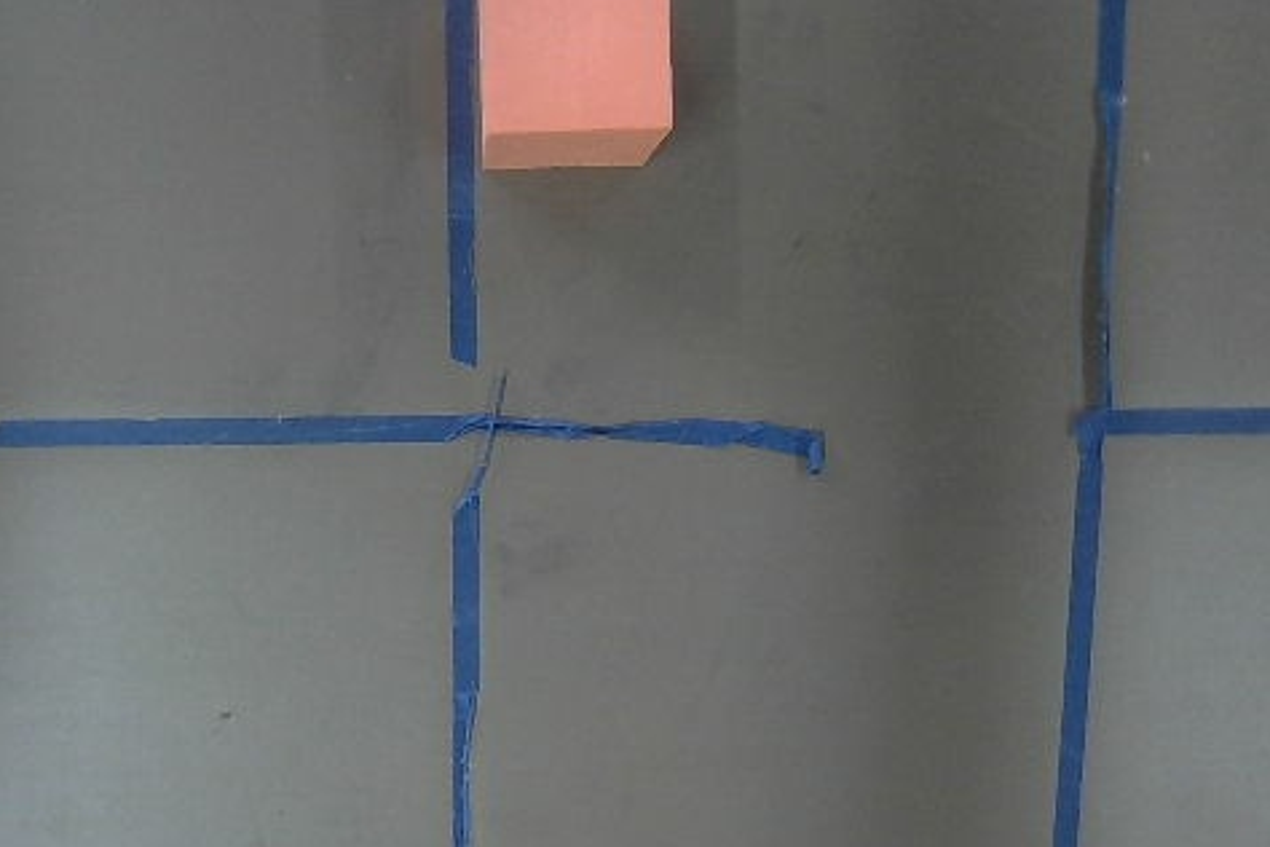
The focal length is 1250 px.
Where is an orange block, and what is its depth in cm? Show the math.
Pixel: (574, 20)
Opposite edges: (479, 61), (667, 56)
Span in the image = sqrt((667 - 479)^2 + (61 - 56)^2) = 188 px
Real span: about 6.0 cm
Depth = focal length * real span / span in the image = 1250 * 6.0 / 188 = 39.9 cm
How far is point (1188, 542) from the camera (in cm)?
48.1
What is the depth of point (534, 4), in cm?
39.5
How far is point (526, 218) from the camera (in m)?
0.459
